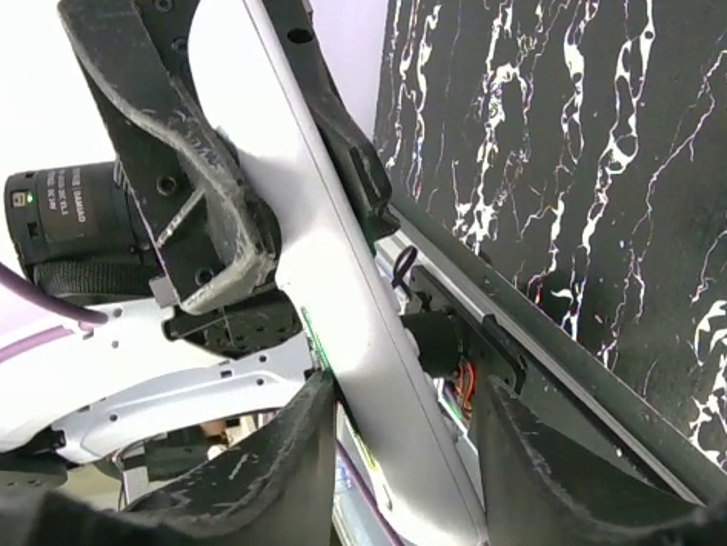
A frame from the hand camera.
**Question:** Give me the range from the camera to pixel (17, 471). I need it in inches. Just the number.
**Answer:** 16.4

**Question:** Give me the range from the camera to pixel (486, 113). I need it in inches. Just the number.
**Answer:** 19.6

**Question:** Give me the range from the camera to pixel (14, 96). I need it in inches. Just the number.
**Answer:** 24.3

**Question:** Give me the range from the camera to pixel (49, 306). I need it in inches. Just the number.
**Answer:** 11.1

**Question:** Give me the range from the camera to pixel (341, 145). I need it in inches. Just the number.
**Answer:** 5.1

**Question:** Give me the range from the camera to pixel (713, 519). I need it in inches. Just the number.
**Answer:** 1.4

